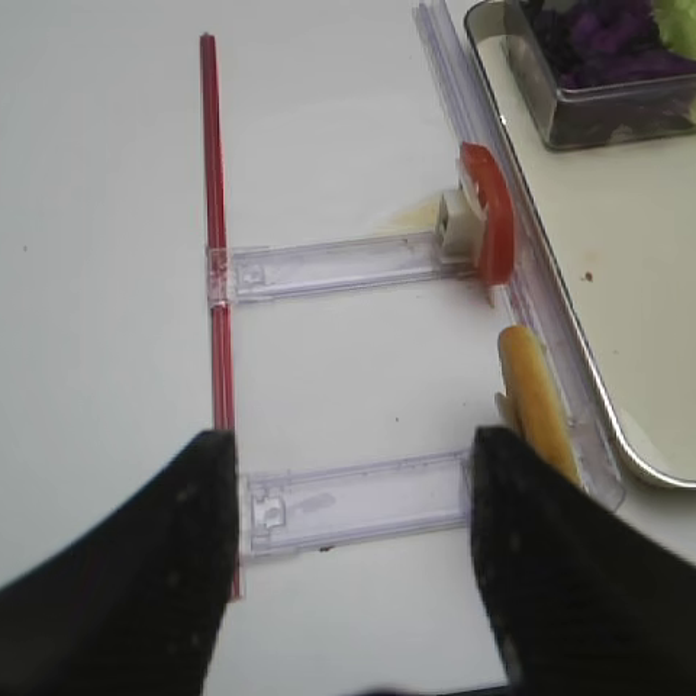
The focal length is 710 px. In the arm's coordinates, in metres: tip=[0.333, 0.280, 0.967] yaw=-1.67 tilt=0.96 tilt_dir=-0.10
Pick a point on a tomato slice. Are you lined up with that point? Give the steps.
Tomato slice: at (496, 260)
Where the gripper would land if it went straight down: (350, 664)
Offset right in the picture ≈ 0.077 m
Offset up in the picture ≈ 0.182 m
Picture right, in the arm's axes = (cos(yaw), sin(yaw)) = (cos(-1.67), sin(-1.67)) = (-0.099, -0.995)
Picture up, in the arm's axes = (-sin(yaw), cos(yaw)) = (0.995, -0.099)
Move = offset right × picture right + offset up × picture up = 0.077 × (-0.099, -0.995) + 0.182 × (0.995, -0.099) = (0.173, -0.095) m
Goal = tip + move = (0.333, 0.280) + (0.173, -0.095) = (0.506, 0.185) m
Distance to move = √(0.173² + (-0.095)²) = 0.197 m
Lined up (within 0.02 m)? 0.197 ≥ 0.02, so no
